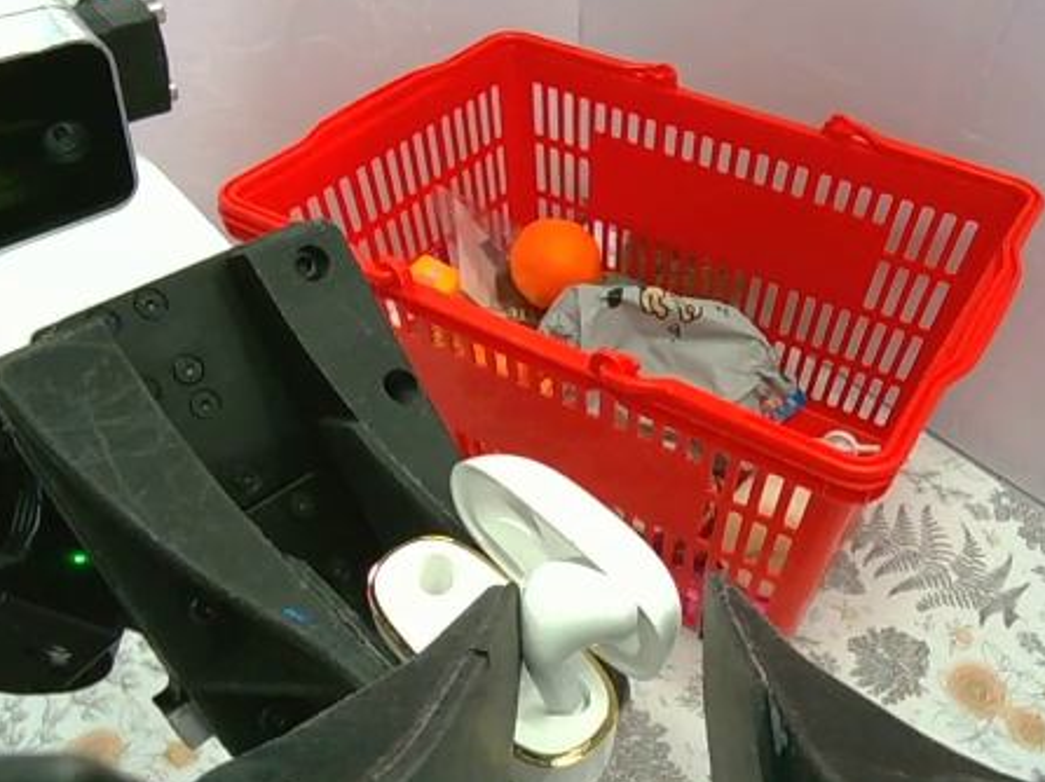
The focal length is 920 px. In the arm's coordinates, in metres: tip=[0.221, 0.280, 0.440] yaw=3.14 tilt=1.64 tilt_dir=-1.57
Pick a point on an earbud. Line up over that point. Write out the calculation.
Earbud: pixel (575, 609)
Going straight down, the gripper lands at: (610, 603)
Error right in the image ≈ -0.005 m
Error up in the image ≈ -0.004 m
Image right, in the arm's axes = (cos(yaw), sin(yaw)) = (cos(3.14), sin(3.14)) = (-1.000, 0.002)
Image up, in the arm's axes = (-sin(yaw), cos(yaw)) = (-0.002, -1.000)
Move = error right × image right + error up × image up = -0.005 × (-1.000, 0.002) + (-0.004) × (-0.002, -1.000) = (0.005, 0.004) m
Target = tip + move = (0.221, 0.280) + (0.005, 0.004) = (0.226, 0.284) m
Distance to move = √(0.005² + 0.004²) = 0.006 m
Already lined up (within 0.02 m)? 0.006 < 0.02, so yes
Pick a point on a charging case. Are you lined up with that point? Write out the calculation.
Charging case: pixel (528, 516)
Going straight down, the gripper lands at: (610, 603)
Error right in the image ≈ -0.014 m
Error up in the image ≈ 0.017 m
Image right, in the arm's axes = (cos(yaw), sin(yaw)) = (cos(3.14), sin(3.14)) = (-1.000, 0.002)
Image up, in the arm's axes = (-sin(yaw), cos(yaw)) = (-0.002, -1.000)
Move = error right × image right + error up × image up = -0.014 × (-1.000, 0.002) + 0.017 × (-0.002, -1.000) = (0.014, -0.017) m
Target = tip + move = (0.221, 0.280) + (0.014, -0.017) = (0.235, 0.263) m
Distance to move = √(0.014² + (-0.017)²) = 0.022 m
Lined up (within 0.02 m)? 0.022 ≥ 0.02, so no
